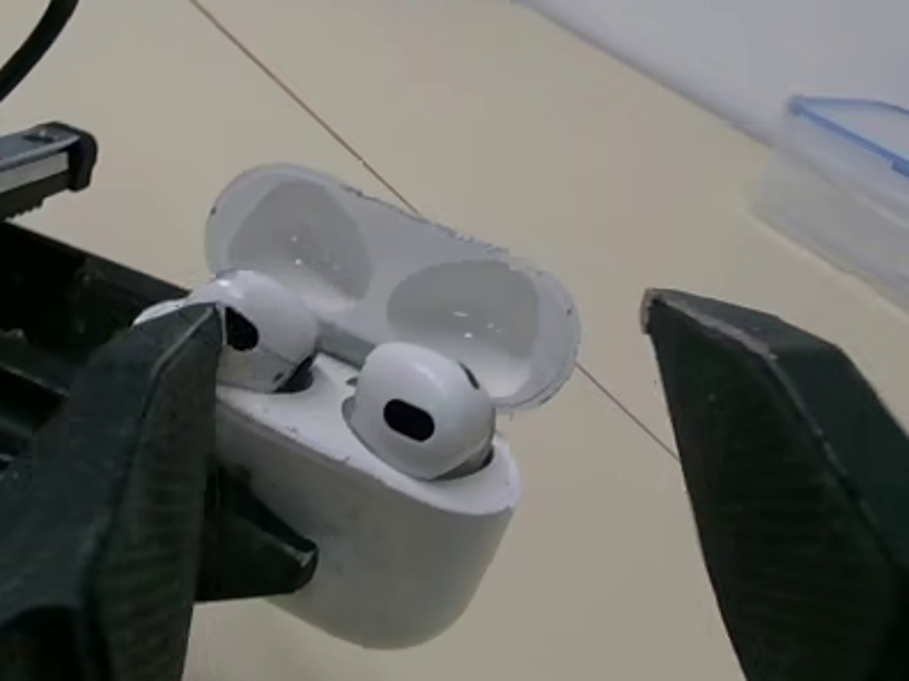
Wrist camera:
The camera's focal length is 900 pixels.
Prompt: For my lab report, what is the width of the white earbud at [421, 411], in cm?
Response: I'd estimate 1.7 cm.

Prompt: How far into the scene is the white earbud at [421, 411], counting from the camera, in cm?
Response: Depth: 10.1 cm.

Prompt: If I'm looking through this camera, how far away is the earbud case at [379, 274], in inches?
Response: 4.5 in or so.

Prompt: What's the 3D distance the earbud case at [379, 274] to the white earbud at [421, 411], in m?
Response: I'd say 0.020 m.

